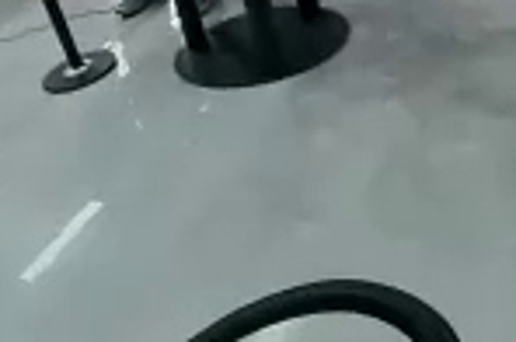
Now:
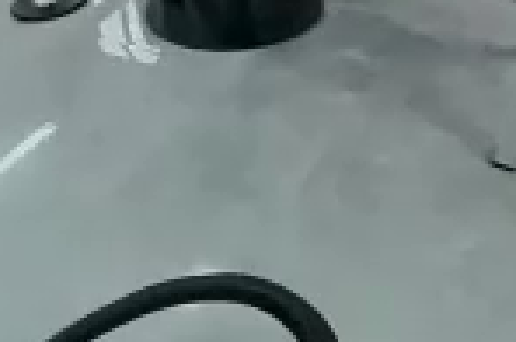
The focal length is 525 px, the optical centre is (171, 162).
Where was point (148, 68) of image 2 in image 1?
[187, 114]
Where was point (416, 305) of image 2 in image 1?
[511, 289]
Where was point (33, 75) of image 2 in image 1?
[75, 141]
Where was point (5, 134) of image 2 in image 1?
[57, 204]
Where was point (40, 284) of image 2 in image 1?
[115, 336]
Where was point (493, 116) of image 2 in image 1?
out of view
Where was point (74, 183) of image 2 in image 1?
[135, 233]
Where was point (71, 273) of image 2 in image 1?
[146, 320]
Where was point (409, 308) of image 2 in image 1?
[505, 294]
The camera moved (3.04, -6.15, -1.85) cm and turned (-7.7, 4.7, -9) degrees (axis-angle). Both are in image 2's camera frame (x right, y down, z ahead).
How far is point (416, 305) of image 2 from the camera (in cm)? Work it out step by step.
In image 1: (511, 289)
Lens distortion: too large to triangulate
Depth by eye: about 76.0 cm
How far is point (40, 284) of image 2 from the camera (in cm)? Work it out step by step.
In image 1: (115, 336)
Lens distortion: too large to triangulate
Depth by eye: about 89.3 cm
